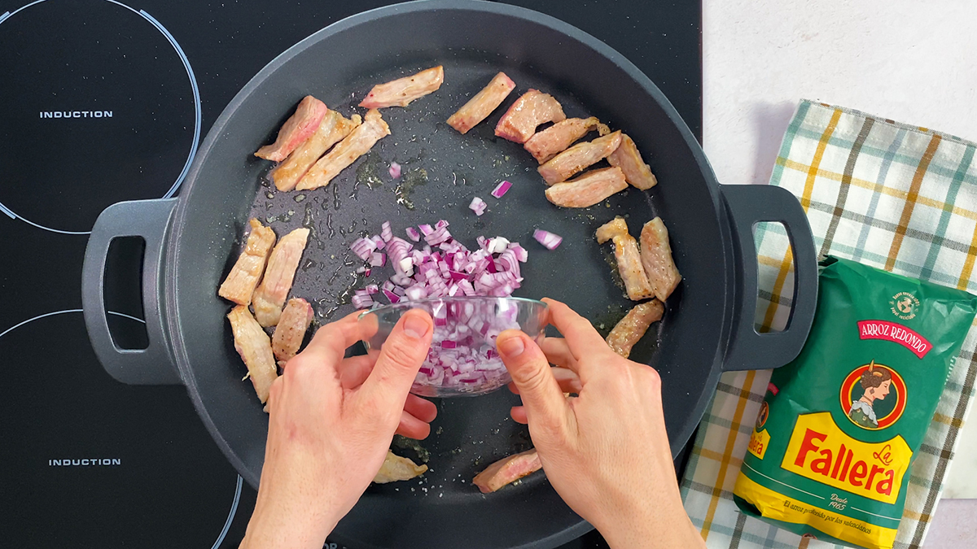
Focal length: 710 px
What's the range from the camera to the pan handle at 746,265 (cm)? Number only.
49.7

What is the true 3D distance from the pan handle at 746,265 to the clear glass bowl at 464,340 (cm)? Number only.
21.1

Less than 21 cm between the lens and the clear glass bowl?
no

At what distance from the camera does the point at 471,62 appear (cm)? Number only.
56.5

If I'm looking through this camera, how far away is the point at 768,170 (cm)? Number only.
55.5

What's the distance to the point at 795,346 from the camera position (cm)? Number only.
49.1

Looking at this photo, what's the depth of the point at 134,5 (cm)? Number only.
54.3

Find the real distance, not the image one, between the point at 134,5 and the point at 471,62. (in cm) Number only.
26.0

